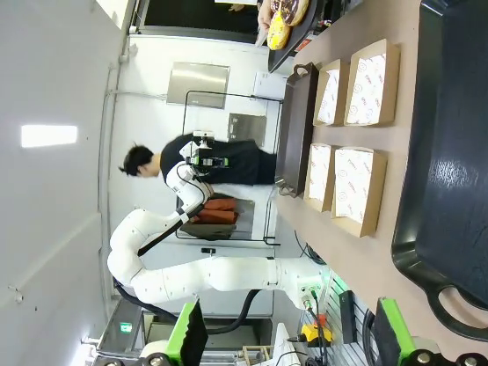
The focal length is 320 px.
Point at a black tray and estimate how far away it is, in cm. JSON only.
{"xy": [295, 87], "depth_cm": 102.8}
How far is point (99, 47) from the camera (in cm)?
290.7
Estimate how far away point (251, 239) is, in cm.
460.5
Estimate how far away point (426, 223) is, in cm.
38.3
